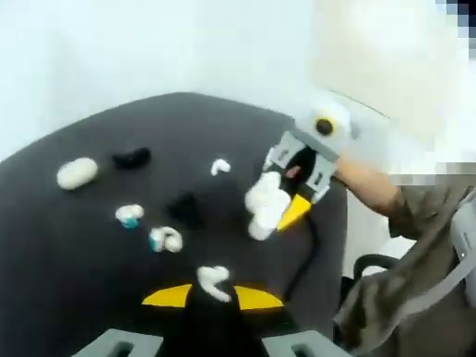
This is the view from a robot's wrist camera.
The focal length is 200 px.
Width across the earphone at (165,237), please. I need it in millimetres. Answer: about 29 mm
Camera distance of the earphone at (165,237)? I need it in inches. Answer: about 6.5 in
